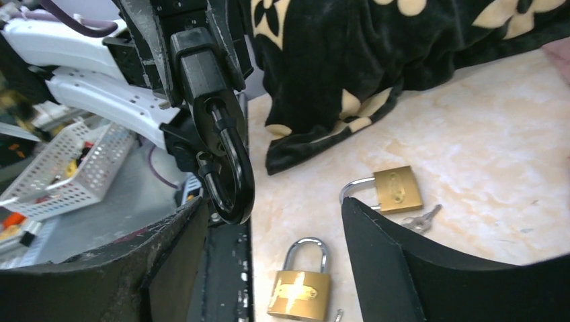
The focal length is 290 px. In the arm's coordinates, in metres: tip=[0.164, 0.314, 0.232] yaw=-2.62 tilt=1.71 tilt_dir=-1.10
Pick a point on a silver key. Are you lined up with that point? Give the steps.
Silver key: at (418, 224)
Where the gripper would land if lowered straight down: (277, 203)
Error right in the picture: about 0.099 m
Error up in the picture: about 0.109 m (as if seen from straight overhead; perspective puts the point's pixel below the landing spot)
Picture right, in the arm's axes = (cos(yaw), sin(yaw)) = (cos(-2.62), sin(-2.62)) = (-0.867, -0.498)
Picture up, in the arm's axes = (-sin(yaw), cos(yaw)) = (0.498, -0.867)
Move = error right * picture right + error up * picture up = 0.099 * (-0.867, -0.498) + 0.109 * (0.498, -0.867) = (-0.032, -0.144) m
Goal = tip + move = (0.164, 0.314) + (-0.032, -0.144) = (0.132, 0.170) m
Distance to move = sqrt((-0.032)^2 + (-0.144)^2) = 0.148 m
Lined up (within 0.02 m)? 0.148 >= 0.02, so no
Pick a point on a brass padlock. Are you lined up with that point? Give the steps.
Brass padlock: at (302, 288)
Where the gripper would land if lowered straight down: (277, 203)
Error right in the picture: about -0.046 m (as if seen from straight overhead; perspective puts the point's pixel right of the landing spot)
Error up in the picture: about 0.053 m (as if seen from straight overhead; perspective puts the point's pixel below the landing spot)
Picture right, in the arm's axes = (cos(yaw), sin(yaw)) = (cos(-2.62), sin(-2.62)) = (-0.867, -0.498)
Picture up, in the arm's axes = (-sin(yaw), cos(yaw)) = (0.498, -0.867)
Move = error right * picture right + error up * picture up = -0.046 * (-0.867, -0.498) + 0.053 * (0.498, -0.867) = (0.066, -0.023) m
Goal = tip + move = (0.164, 0.314) + (0.066, -0.023) = (0.230, 0.291) m
Distance to move = sqrt(0.066^2 + (-0.023)^2) = 0.070 m
Lined up (within 0.02 m)? 0.070 >= 0.02, so no
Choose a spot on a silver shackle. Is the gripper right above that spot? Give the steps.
Silver shackle: at (309, 239)
Where the gripper would land if lowered straight down: (277, 203)
Error right in the picture: about -0.035 m (as if seen from straight overhead; perspective puts the point's pixel right of the landing spot)
Error up in the picture: about 0.120 m (as if seen from straight overhead; perspective puts the point's pixel below the landing spot)
Picture right, in the arm's axes = (cos(yaw), sin(yaw)) = (cos(-2.62), sin(-2.62)) = (-0.867, -0.498)
Picture up, in the arm's axes = (-sin(yaw), cos(yaw)) = (0.498, -0.867)
Move = error right * picture right + error up * picture up = -0.035 * (-0.867, -0.498) + 0.120 * (0.498, -0.867) = (0.090, -0.087) m
Goal = tip + move = (0.164, 0.314) + (0.090, -0.087) = (0.254, 0.227) m
Distance to move = sqrt(0.090^2 + (-0.087)^2) = 0.125 m
Lined up (within 0.02 m)? 0.125 >= 0.02, so no
